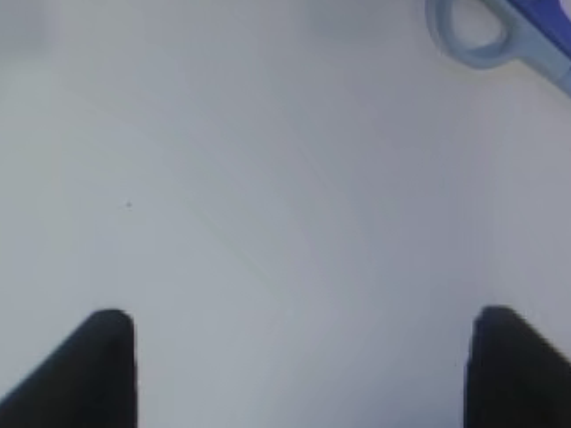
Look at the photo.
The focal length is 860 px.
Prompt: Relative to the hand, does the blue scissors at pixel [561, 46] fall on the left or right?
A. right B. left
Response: A

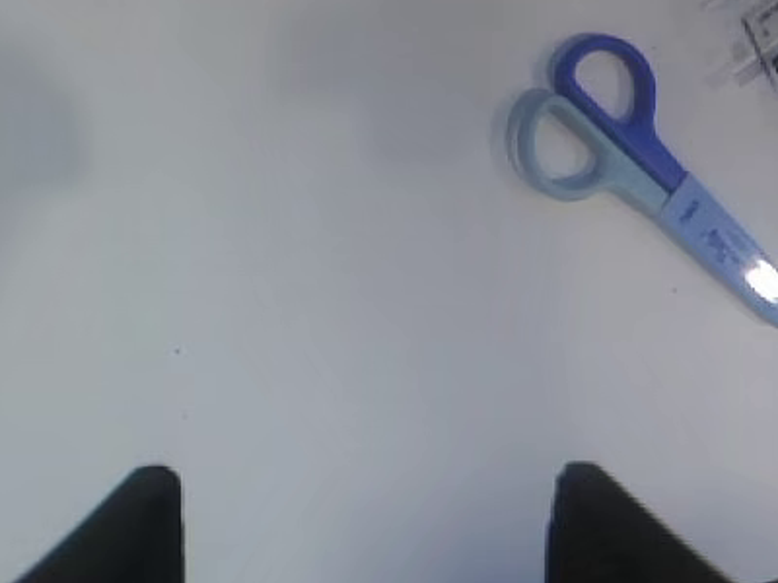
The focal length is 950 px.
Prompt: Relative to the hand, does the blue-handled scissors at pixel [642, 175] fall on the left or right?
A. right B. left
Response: A

